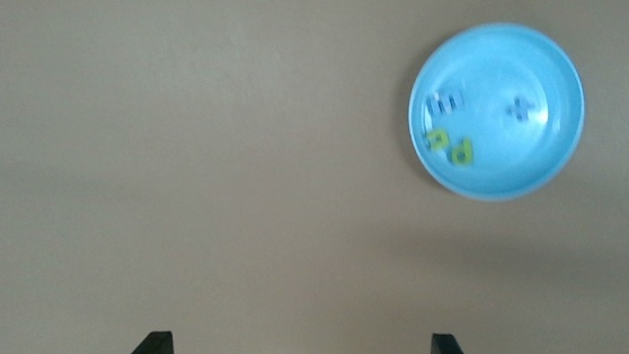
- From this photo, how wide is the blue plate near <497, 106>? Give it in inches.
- Around 7.8 inches.
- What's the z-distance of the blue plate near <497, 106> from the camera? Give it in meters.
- Around 0.522 meters.
